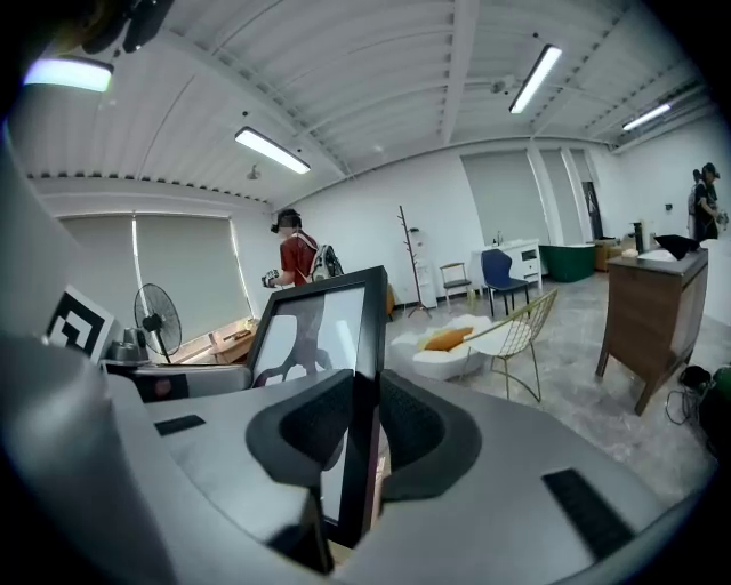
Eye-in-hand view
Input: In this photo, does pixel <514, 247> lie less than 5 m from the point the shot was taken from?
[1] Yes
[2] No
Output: [1] Yes
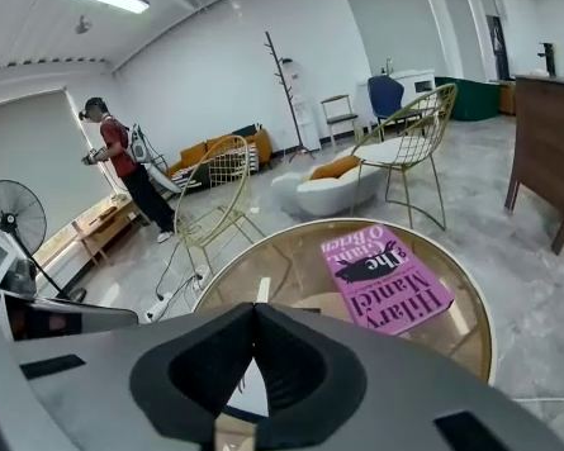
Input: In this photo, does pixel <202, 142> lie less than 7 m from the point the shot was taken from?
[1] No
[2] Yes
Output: [2] Yes
